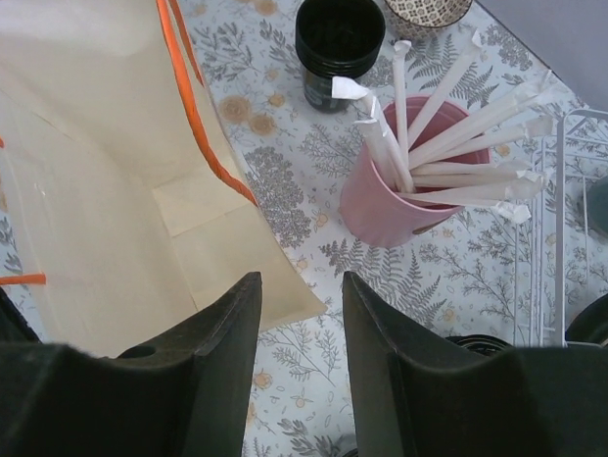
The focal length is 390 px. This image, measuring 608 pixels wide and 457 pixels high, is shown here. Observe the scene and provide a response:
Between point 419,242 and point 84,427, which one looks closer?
point 84,427

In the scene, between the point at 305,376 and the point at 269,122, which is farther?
the point at 269,122

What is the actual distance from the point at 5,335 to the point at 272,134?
376 mm

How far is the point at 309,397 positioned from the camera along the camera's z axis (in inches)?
16.25

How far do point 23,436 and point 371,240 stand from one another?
1.372 feet

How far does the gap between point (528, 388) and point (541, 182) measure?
0.835ft

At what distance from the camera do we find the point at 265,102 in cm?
49.0

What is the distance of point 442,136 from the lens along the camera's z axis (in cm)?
34.1

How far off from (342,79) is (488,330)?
331mm

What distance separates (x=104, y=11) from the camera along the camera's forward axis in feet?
0.746

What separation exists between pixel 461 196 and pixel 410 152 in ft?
0.282

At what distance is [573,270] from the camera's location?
18.01 inches

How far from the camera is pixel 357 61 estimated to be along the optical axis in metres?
0.371

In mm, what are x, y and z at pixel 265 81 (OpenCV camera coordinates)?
(-49, -189, 496)

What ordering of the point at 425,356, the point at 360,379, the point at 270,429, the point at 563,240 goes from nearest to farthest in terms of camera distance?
the point at 425,356
the point at 360,379
the point at 270,429
the point at 563,240

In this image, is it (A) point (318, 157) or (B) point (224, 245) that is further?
(A) point (318, 157)

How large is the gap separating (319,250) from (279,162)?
119 millimetres

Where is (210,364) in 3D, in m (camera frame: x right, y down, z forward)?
(-0.018, 0.026, 0.072)

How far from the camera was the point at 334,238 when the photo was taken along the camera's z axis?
45.4cm

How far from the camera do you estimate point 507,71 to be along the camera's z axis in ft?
1.699

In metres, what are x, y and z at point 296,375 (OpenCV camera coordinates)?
(-0.009, 0.159, 0.417)

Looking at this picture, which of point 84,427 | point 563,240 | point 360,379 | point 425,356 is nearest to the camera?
point 84,427

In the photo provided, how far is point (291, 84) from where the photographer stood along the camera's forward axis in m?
0.497
